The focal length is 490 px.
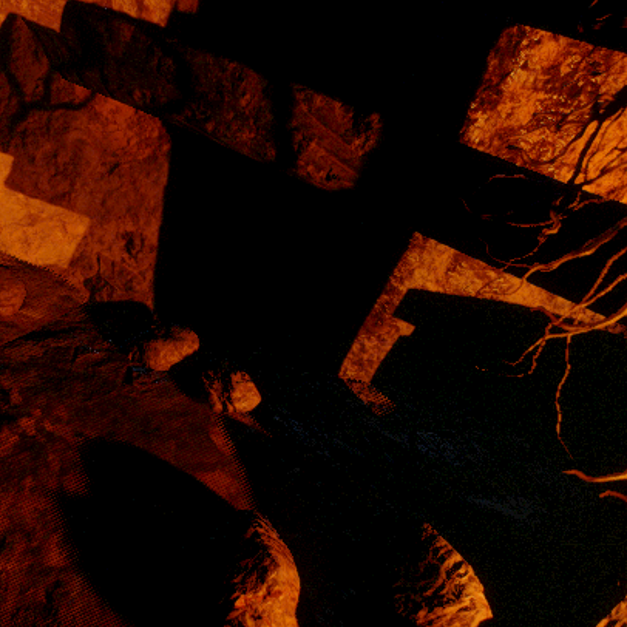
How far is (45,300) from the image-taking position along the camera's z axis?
168cm

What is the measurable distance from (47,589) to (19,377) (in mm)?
626

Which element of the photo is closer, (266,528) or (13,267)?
(266,528)

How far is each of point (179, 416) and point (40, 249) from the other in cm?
82

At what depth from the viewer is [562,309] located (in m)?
1.96

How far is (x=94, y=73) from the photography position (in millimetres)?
1456

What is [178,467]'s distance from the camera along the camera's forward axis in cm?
141

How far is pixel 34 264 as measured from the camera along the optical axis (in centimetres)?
171

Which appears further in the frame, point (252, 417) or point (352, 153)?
point (252, 417)

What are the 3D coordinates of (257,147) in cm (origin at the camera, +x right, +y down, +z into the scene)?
(-17, -49, 138)

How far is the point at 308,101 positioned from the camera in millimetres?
1283

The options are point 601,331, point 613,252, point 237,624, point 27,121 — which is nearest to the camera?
point 237,624

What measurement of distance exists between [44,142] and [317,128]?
1003mm

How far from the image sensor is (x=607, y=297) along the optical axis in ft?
4.10

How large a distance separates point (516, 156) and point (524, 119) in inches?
4.6

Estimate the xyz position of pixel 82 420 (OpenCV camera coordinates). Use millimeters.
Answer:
(-675, 306, 1404)

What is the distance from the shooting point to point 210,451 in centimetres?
151

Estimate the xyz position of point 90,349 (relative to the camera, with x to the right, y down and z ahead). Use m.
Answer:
(-0.77, 0.12, 1.63)

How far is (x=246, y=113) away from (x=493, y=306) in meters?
1.20

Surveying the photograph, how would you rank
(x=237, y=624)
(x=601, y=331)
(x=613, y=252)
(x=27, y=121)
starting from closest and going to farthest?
(x=237, y=624) → (x=613, y=252) → (x=27, y=121) → (x=601, y=331)

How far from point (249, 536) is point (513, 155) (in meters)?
1.38

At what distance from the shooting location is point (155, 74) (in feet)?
4.57

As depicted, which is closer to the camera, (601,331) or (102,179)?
(102,179)
